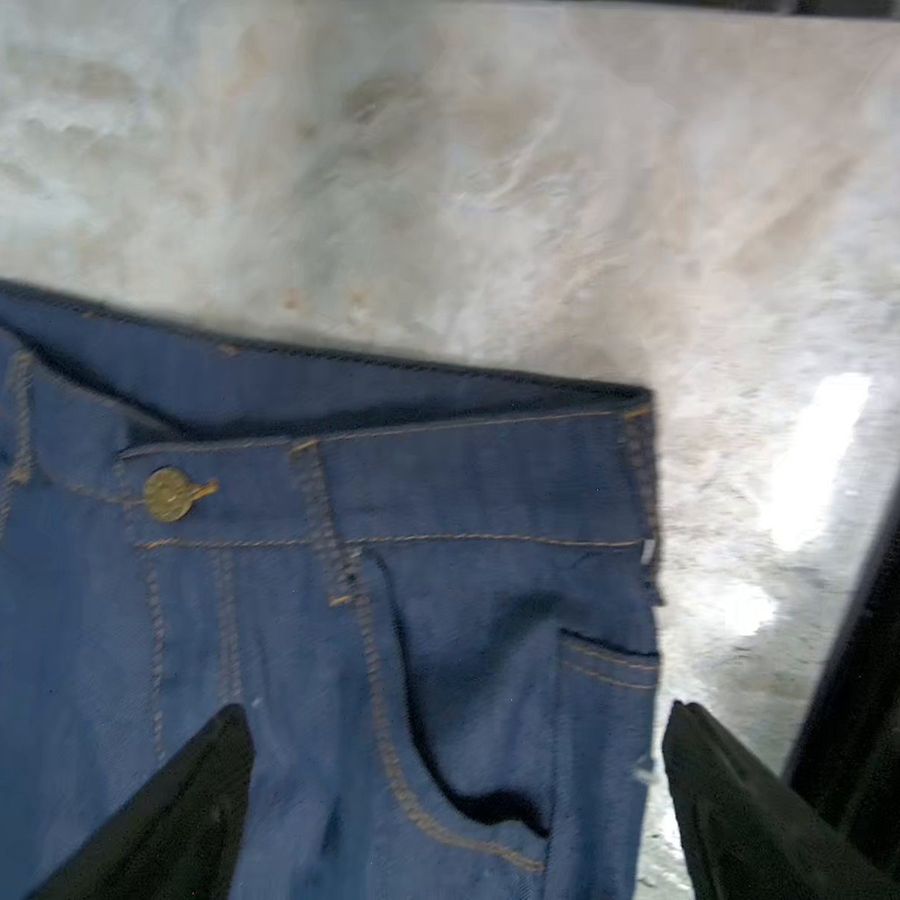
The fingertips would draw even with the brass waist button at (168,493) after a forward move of 11.4 cm.
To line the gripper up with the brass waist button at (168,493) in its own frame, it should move 11.4 cm left and 2.0 cm down.
